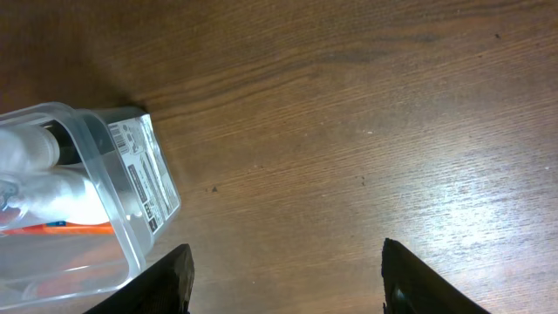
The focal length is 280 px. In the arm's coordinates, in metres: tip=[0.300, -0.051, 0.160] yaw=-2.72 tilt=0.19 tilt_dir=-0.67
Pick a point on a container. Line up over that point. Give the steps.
Container: pixel (66, 257)
Where the gripper would land: (294, 147)
Offset right in the picture ≈ -0.257 m
Offset up in the picture ≈ -0.137 m
Picture right, in the arm's axes = (cos(yaw), sin(yaw)) = (cos(-2.72), sin(-2.72)) = (-0.912, -0.409)
Picture up, in the arm's axes = (-sin(yaw), cos(yaw)) = (0.409, -0.912)
Move = offset right · picture right + offset up · picture up = -0.257 · (-0.912, -0.409) + (-0.137) · (0.409, -0.912) = (0.178, 0.230) m
New position = tip + move = (0.300, -0.051) + (0.178, 0.230) = (0.478, 0.179) m
Length of the move = √(0.178² + 0.230²) = 0.291 m
Lined up before moving (within 0.02 m)? 0.291 ≥ 0.02, so no
